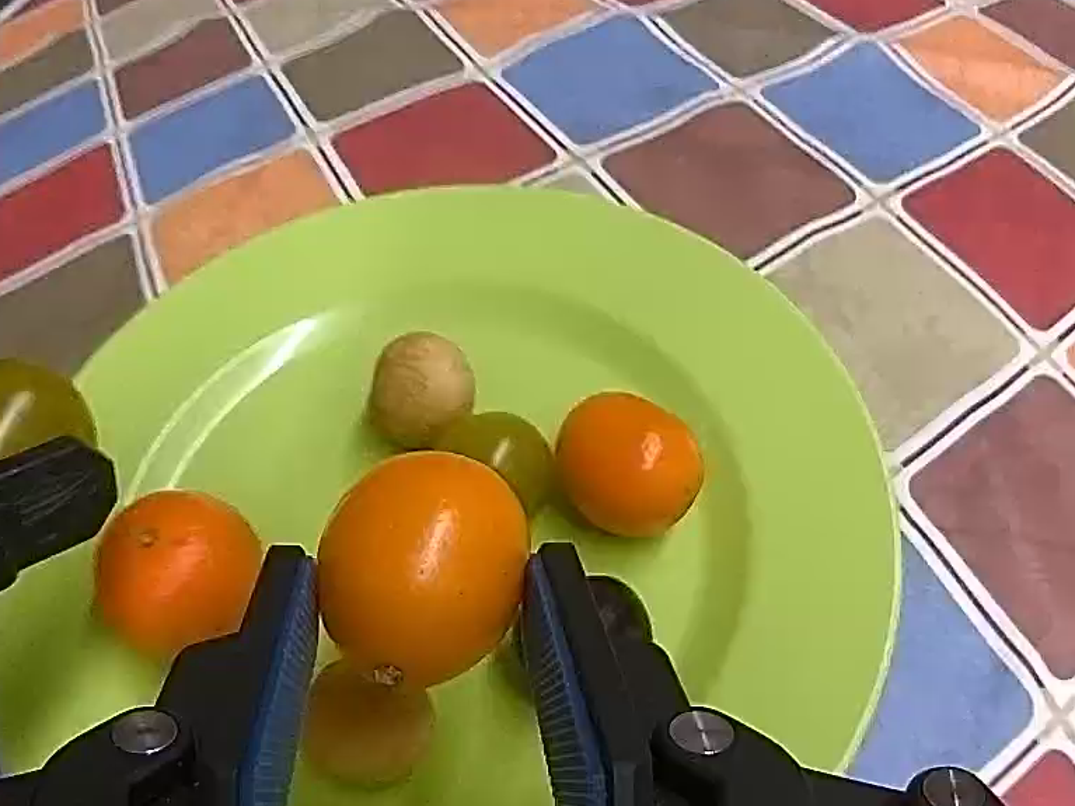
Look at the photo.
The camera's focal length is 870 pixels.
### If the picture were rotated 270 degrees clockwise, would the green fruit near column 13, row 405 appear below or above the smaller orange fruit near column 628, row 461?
Below.

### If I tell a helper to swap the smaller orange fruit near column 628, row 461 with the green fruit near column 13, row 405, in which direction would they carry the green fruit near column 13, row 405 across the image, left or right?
Right.

